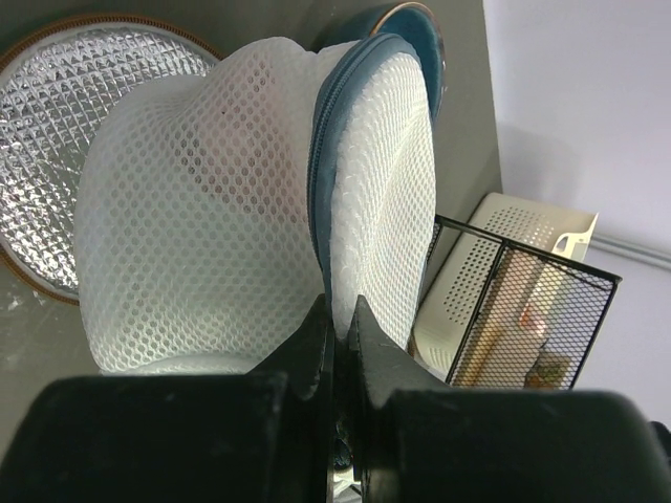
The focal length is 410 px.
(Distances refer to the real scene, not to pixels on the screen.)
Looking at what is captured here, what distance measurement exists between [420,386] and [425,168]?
0.142 meters

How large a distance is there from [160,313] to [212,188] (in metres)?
0.048

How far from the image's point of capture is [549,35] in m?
0.550

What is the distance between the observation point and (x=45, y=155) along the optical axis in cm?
19.7

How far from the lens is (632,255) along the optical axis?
893mm

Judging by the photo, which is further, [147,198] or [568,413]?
[147,198]

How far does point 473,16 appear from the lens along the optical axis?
0.510 metres

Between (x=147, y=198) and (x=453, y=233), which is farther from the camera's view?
(x=453, y=233)

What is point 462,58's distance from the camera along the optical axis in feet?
1.727

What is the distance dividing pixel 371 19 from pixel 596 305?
274mm

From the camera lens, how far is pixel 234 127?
5.10 inches

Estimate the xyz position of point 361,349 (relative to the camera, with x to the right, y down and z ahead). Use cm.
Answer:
(0.5, 2.2, 9.2)

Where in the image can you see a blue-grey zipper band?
(323, 157)

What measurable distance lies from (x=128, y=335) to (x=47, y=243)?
4.23 inches

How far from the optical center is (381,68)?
125 millimetres

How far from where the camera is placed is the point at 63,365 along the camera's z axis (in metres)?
0.241

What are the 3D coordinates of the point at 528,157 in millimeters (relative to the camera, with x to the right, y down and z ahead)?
(373, -188, 808)

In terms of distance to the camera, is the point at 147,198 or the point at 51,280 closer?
the point at 147,198
